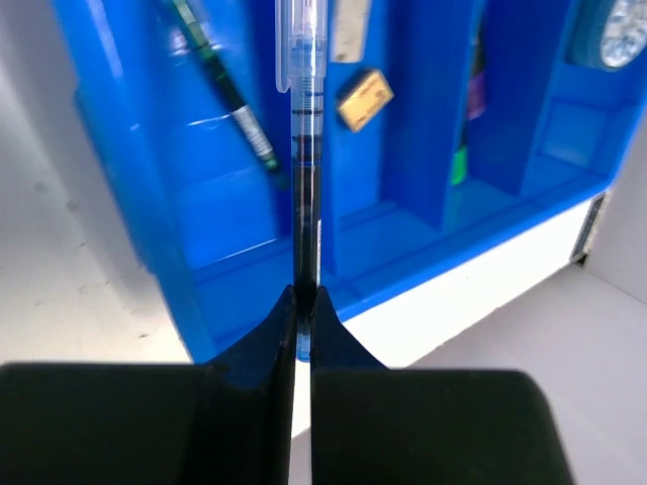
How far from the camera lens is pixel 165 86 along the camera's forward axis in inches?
7.35

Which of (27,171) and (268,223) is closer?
(27,171)

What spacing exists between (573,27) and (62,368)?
0.308m

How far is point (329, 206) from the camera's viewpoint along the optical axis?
8.92 inches

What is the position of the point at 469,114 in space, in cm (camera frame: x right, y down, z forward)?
(10.5, -9.6, 28.2)

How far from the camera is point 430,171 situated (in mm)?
254

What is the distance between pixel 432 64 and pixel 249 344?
0.199 metres

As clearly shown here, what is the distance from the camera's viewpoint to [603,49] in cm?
23.7

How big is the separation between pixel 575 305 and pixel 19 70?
2.279 feet

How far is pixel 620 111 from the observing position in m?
0.291

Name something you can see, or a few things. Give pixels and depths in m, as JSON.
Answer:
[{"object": "tan eraser", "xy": [365, 99], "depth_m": 0.233}, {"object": "blue-white disc", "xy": [617, 30], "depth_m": 0.233}, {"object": "dark pen", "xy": [227, 96], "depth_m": 0.200}, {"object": "bright blue tray", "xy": [131, 202], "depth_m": 0.127}]

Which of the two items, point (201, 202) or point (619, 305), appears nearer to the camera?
point (201, 202)

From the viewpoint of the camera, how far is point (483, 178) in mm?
318

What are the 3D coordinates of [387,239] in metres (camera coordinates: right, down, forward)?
(0.042, -0.006, 0.263)

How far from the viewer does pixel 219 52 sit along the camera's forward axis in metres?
0.191

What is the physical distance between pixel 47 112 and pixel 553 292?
2.230ft

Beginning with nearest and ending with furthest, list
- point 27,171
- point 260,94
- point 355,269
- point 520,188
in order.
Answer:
point 27,171 < point 260,94 < point 355,269 < point 520,188

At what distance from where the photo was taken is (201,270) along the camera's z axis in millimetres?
246
